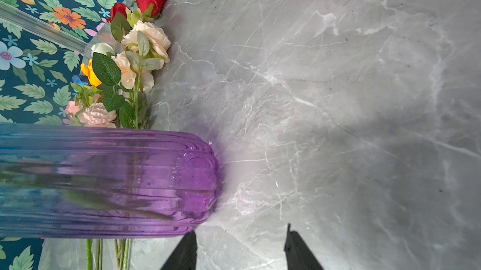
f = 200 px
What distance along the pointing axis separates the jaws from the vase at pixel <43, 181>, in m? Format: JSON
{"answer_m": 0.063}
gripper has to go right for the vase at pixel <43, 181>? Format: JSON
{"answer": false}
